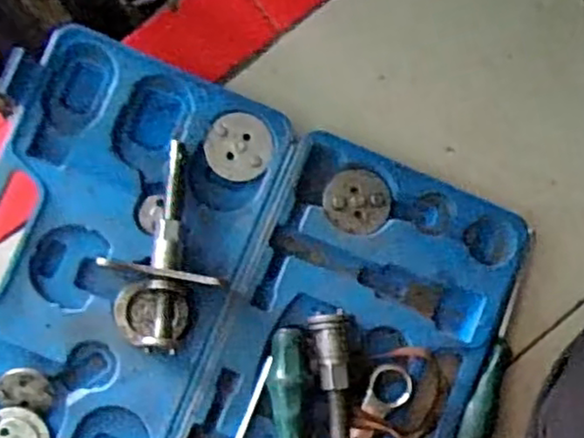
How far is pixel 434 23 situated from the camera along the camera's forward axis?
59.8 centimetres

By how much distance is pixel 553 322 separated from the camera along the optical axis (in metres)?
0.562

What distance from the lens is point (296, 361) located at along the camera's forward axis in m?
0.497

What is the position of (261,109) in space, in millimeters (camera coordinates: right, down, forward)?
(-25, -85, 553)

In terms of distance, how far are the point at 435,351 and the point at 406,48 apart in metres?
0.248

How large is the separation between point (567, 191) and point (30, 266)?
17.04 inches

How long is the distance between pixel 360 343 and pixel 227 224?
0.451 feet

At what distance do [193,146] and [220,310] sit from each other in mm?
129

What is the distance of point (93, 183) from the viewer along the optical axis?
0.527 metres

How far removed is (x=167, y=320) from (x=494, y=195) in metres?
0.281

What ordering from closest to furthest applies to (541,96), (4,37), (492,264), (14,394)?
1. (14,394)
2. (492,264)
3. (541,96)
4. (4,37)

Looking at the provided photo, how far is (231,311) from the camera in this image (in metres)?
0.515

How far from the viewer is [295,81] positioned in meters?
0.591

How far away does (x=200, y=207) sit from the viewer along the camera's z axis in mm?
531

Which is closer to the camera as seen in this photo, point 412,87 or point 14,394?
point 14,394

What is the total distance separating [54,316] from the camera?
0.502 metres

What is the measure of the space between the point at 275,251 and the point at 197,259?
0.196ft

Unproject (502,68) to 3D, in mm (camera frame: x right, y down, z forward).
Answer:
(176, -124, 602)

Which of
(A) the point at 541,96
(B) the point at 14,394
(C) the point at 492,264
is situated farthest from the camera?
(A) the point at 541,96

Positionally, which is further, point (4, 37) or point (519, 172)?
point (4, 37)

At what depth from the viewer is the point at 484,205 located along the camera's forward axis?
1.816 feet

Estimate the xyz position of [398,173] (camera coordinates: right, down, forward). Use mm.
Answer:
(83, -34, 552)

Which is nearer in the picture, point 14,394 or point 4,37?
point 14,394
